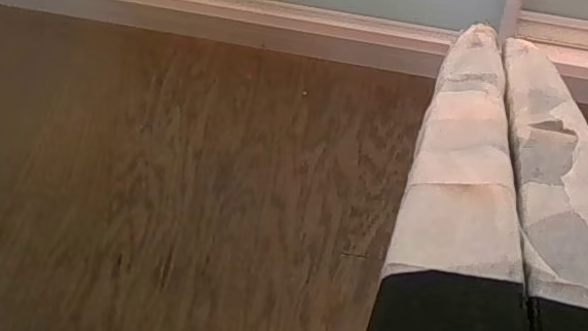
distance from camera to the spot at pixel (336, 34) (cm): 74.8
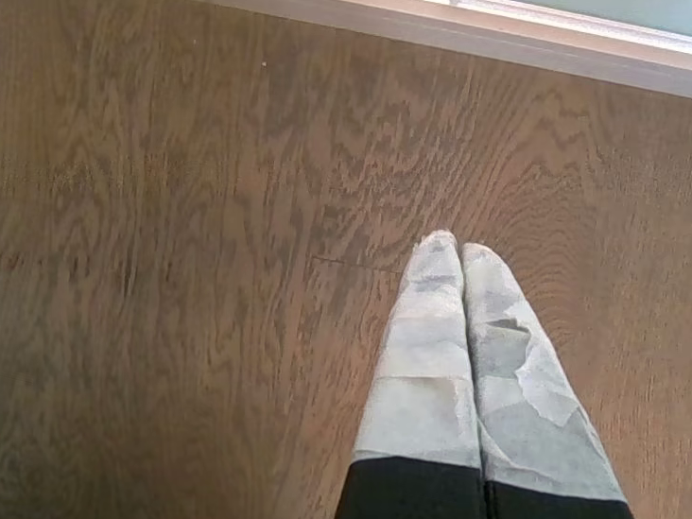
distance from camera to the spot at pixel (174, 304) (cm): 59.8
